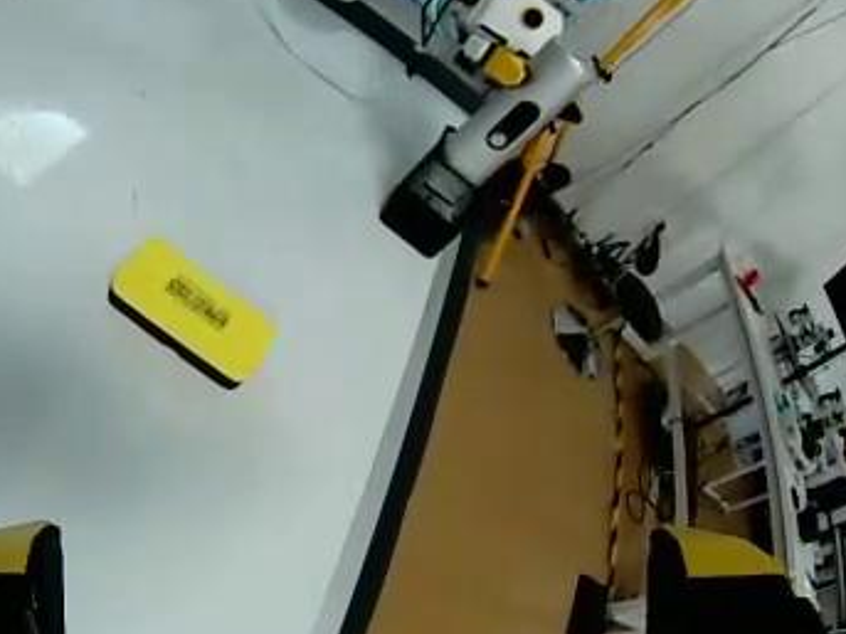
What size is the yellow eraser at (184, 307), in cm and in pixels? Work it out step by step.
True size ≈ 10.8 cm
Edges: (124, 263), (260, 362)
Apparent size = sqrt((260 - 124)^2 + (362 - 263)^2) = 168 px
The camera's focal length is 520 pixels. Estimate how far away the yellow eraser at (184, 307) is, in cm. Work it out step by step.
Depth = focal length * true size / apparent size = 520 * 10.8 / 168 = 33.4 cm
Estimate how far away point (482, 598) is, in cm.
128.2
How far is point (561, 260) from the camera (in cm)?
255.6
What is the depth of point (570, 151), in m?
2.532
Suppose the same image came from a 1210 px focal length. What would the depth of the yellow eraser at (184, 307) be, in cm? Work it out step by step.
Depth = focal length * true size / apparent size = 1210 * 10.8 / 168 = 77.8 cm
